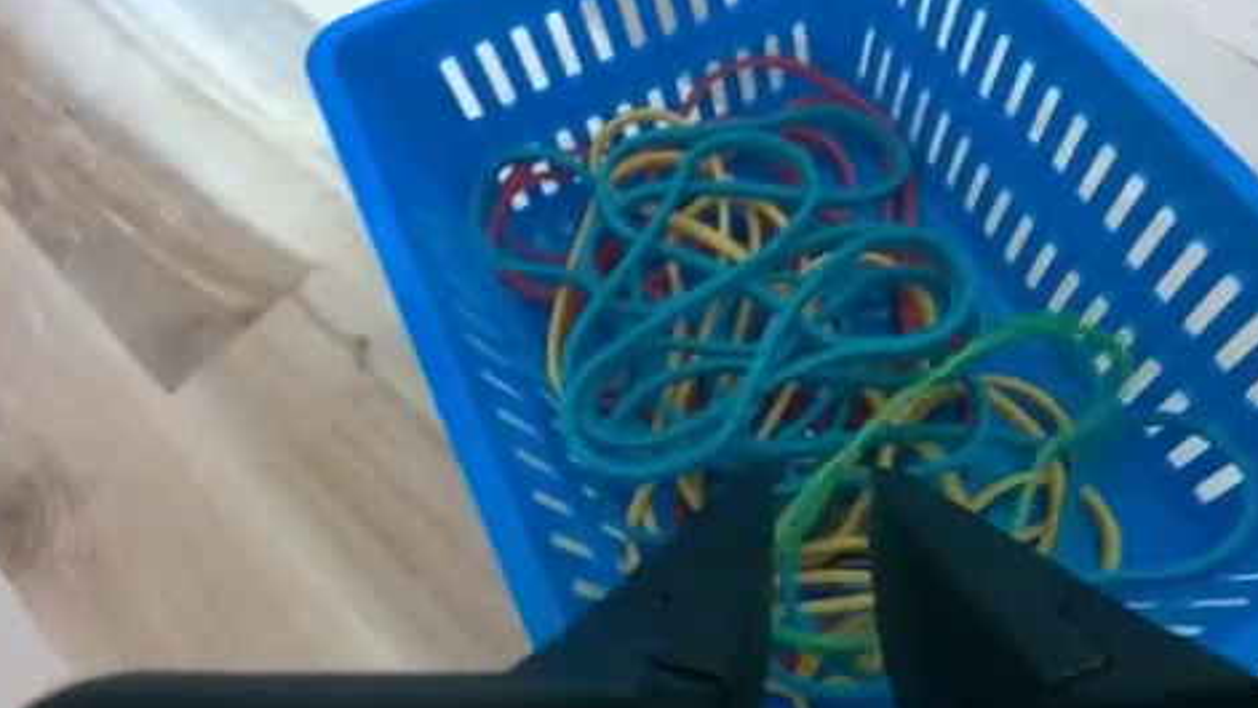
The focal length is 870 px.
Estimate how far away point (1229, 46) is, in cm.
20.4
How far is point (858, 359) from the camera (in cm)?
15.7
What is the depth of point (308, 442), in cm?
17.8
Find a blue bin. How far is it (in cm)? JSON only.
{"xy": [431, 57], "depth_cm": 15.5}
